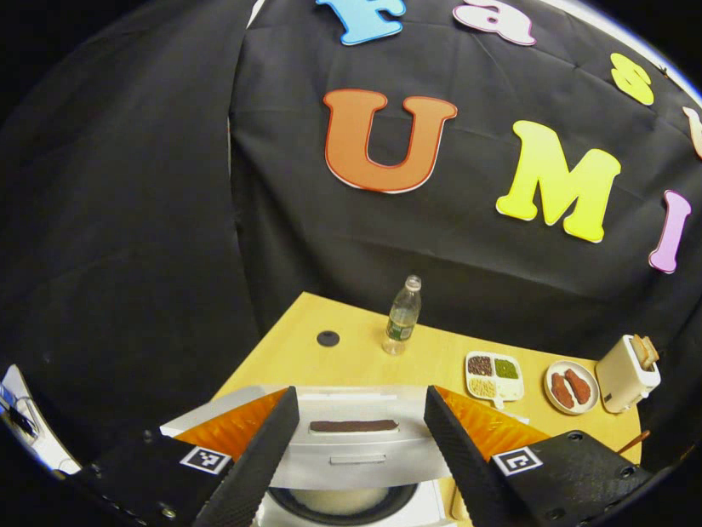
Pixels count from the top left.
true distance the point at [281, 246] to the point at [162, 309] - 40.8 centimetres.
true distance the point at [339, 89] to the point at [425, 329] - 71.4 centimetres.
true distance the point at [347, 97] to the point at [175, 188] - 49.0 centimetres.
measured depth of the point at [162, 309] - 60.9 centimetres.
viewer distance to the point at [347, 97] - 55.7 centimetres.
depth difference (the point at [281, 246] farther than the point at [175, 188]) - 22.0 centimetres.
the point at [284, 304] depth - 85.2 centimetres.
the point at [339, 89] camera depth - 55.1 centimetres.
